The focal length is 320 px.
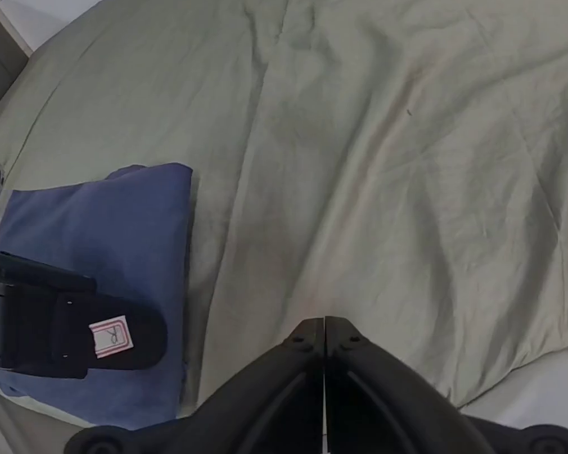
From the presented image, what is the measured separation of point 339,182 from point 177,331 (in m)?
0.141

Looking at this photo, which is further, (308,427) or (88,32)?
(88,32)

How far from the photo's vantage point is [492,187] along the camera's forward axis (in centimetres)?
17.4

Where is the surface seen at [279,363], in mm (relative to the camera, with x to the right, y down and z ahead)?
(-2, 37, 81)

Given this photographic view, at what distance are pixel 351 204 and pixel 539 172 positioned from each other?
0.134 m

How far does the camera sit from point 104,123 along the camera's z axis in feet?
1.149

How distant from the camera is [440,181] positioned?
0.188m

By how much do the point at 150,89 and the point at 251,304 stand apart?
11.79 inches

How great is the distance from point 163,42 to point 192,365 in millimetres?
435

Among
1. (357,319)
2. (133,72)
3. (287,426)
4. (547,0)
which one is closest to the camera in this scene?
(287,426)

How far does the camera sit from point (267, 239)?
0.692 ft

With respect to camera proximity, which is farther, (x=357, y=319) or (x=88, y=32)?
(x=88, y=32)

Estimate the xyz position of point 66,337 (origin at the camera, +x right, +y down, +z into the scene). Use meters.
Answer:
(-0.103, 0.054, 0.124)

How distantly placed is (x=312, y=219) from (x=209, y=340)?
103 mm

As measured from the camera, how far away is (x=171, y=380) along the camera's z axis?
0.176 metres

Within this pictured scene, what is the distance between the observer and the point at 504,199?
0.169m

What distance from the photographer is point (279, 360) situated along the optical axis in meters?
0.083

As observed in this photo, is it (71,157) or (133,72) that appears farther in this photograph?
(133,72)

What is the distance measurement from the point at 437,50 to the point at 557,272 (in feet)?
0.709

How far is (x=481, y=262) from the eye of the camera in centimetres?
16.0

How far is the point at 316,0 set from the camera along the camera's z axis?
33.3 centimetres

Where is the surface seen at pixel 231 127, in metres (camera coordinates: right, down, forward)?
(-0.047, -0.085, 0.267)

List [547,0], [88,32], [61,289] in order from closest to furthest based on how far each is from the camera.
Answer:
1. [61,289]
2. [547,0]
3. [88,32]
